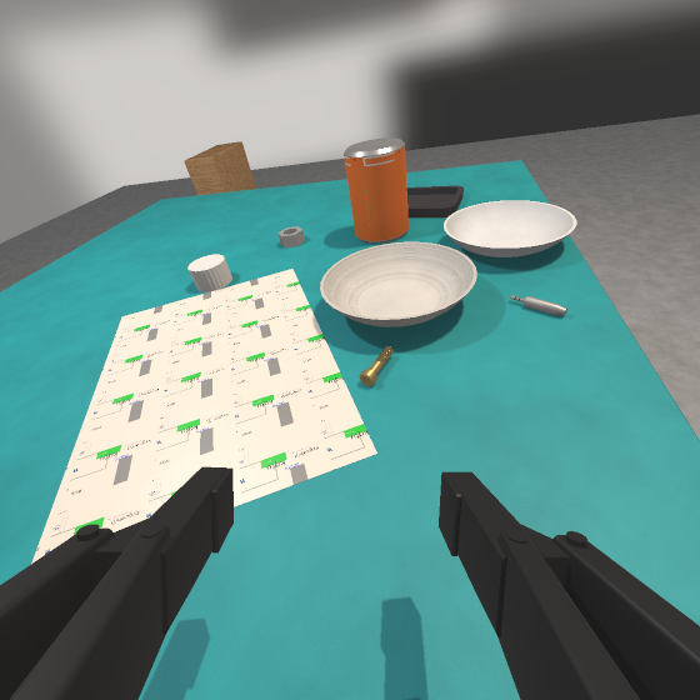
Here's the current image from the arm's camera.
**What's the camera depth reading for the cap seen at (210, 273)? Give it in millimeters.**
About 427 mm

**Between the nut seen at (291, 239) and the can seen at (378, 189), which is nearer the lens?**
The can

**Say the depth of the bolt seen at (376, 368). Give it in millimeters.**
About 276 mm

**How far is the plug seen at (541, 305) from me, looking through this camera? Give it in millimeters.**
About 307 mm

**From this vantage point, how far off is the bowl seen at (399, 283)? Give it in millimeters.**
About 379 mm

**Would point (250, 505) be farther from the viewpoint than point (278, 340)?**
No

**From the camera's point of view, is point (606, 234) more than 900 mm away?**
Yes

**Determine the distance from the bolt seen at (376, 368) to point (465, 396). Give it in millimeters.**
About 68 mm

